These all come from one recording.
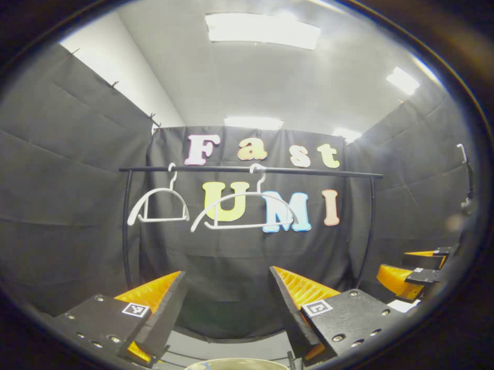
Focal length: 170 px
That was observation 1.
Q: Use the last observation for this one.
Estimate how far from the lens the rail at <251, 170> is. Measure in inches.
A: 20.9 inches
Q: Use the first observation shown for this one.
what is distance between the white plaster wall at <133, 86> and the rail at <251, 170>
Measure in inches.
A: 81.6 inches
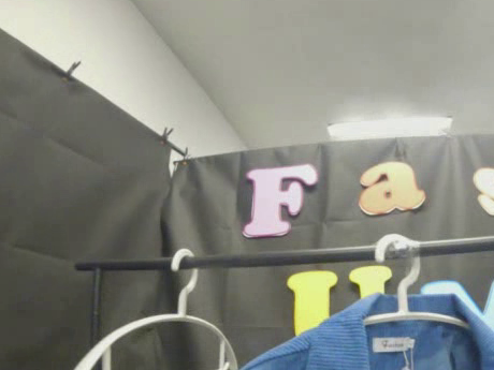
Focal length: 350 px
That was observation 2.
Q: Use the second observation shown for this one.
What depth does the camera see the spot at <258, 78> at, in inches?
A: 114.6 inches
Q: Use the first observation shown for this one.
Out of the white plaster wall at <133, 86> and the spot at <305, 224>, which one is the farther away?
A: the white plaster wall at <133, 86>
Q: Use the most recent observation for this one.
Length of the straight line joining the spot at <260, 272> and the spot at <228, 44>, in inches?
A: 85.6 inches
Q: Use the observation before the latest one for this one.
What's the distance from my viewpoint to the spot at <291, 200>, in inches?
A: 48.2 inches
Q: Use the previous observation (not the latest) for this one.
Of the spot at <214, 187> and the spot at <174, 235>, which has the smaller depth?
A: the spot at <174, 235>
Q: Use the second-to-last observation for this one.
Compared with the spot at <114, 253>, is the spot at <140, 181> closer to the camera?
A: no
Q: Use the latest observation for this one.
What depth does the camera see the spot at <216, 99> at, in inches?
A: 128.3 inches
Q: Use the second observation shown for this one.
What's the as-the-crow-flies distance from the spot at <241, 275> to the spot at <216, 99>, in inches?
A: 96.3 inches
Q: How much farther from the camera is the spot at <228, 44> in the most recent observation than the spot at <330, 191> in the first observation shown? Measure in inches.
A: 53.9 inches
